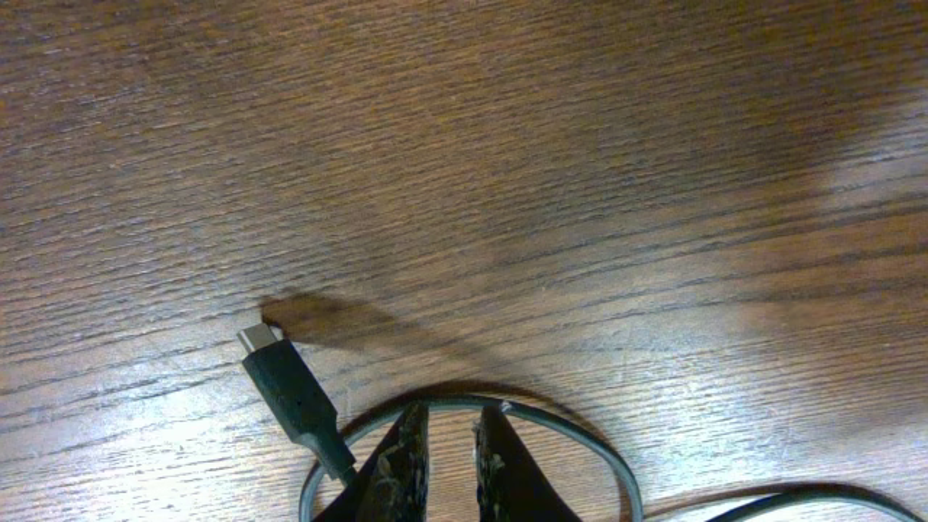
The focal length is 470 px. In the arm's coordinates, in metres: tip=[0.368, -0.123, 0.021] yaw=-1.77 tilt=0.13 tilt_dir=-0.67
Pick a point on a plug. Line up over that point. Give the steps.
Plug: at (297, 400)
Spot straight below the gripper: (454, 349)
Offset right in the image ≈ -0.037 m
Offset up in the image ≈ -0.003 m
Image right, in the arm's axes = (cos(yaw), sin(yaw)) = (cos(-1.77), sin(-1.77)) = (-0.198, -0.980)
Image up, in the arm's axes = (-sin(yaw), cos(yaw)) = (0.980, -0.198)
Move = offset right × image right + offset up × image up = -0.037 × (-0.198, -0.980) + (-0.003) × (0.980, -0.198) = (0.004, 0.037) m
Goal = tip + move = (0.368, -0.123) + (0.004, 0.037) = (0.372, -0.086) m
Length of the move = √(0.004² + 0.037²) = 0.037 m
Lined up already (within 0.02 m)? 0.037 ≥ 0.02, so no
